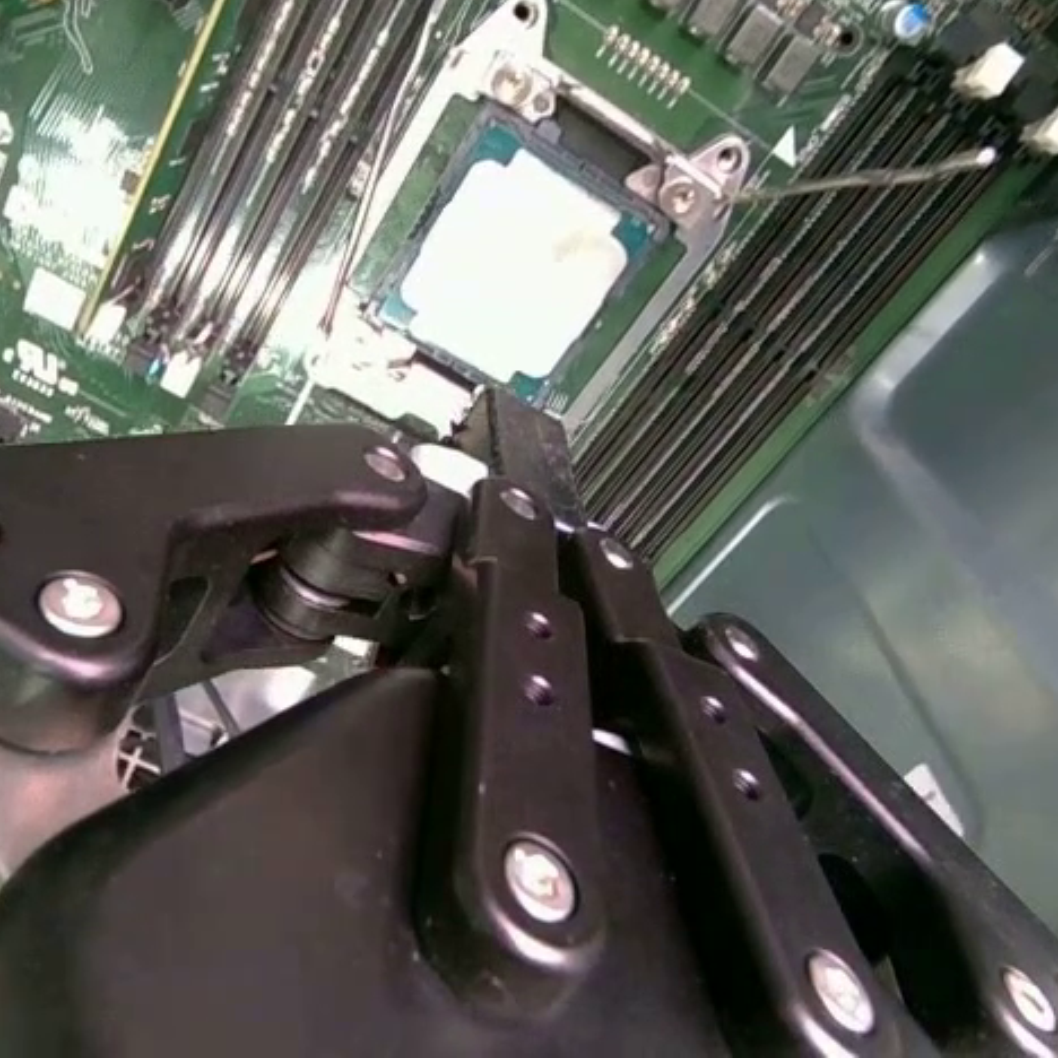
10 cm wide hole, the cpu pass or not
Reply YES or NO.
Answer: YES
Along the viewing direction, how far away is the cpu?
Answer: Somewhere near 21.2 cm.
